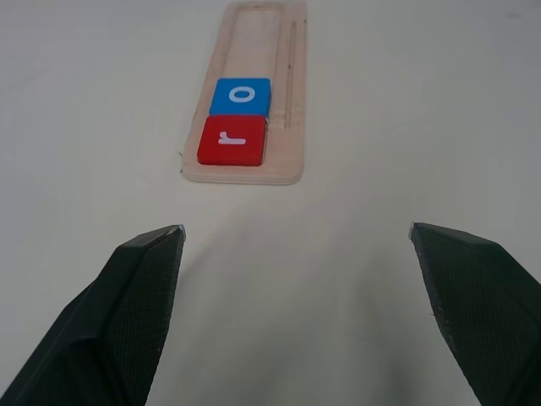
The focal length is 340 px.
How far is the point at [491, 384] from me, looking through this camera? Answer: 3 in
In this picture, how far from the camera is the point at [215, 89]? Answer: 8 in
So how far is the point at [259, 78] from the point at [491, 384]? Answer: 7 in
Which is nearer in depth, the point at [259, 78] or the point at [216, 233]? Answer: the point at [216, 233]
